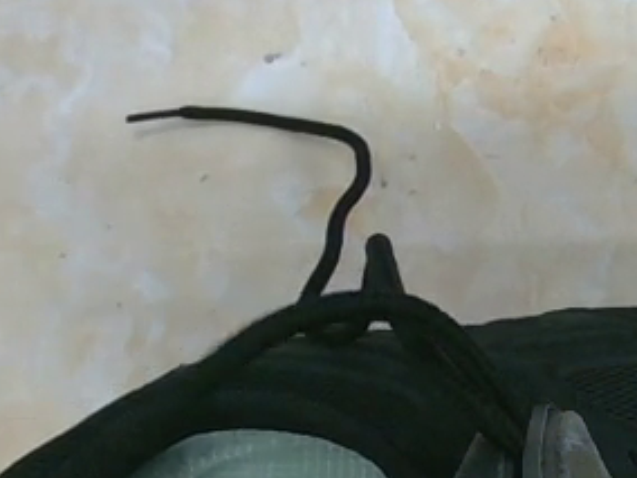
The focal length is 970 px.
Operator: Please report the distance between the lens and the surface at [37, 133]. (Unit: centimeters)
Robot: about 36.0 cm
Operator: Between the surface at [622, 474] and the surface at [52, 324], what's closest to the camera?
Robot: the surface at [622, 474]
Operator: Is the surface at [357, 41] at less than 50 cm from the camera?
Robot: yes
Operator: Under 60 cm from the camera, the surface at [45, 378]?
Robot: yes
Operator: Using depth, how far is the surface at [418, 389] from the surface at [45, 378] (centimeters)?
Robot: about 17.9 cm
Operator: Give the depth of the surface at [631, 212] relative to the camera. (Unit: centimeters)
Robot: about 26.5 cm
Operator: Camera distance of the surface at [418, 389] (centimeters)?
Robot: about 18.7 cm
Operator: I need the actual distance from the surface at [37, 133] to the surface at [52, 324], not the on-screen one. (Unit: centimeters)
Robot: about 6.8 cm
